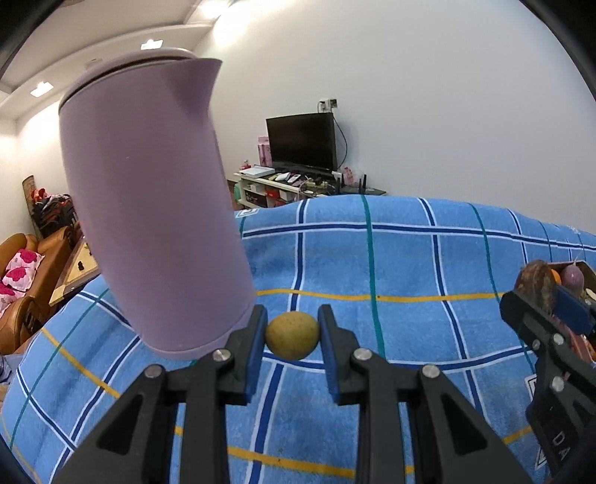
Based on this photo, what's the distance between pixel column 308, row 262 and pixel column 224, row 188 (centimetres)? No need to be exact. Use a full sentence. The vector from pixel column 308, row 262 to pixel column 224, row 188 has a length of 12 centimetres.
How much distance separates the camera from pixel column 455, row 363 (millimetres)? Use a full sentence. Pixel column 455, row 363 is at a depth of 133 millimetres.
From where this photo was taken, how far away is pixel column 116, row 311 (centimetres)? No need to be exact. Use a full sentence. Pixel column 116, row 311 is at a depth of 20 centimetres.
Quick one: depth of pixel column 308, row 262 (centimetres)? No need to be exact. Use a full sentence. The estimated depth of pixel column 308, row 262 from the camera is 24 centimetres.
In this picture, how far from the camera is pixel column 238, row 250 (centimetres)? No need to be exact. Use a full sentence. Pixel column 238, row 250 lies at roughly 19 centimetres from the camera.
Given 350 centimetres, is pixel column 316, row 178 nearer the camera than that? yes
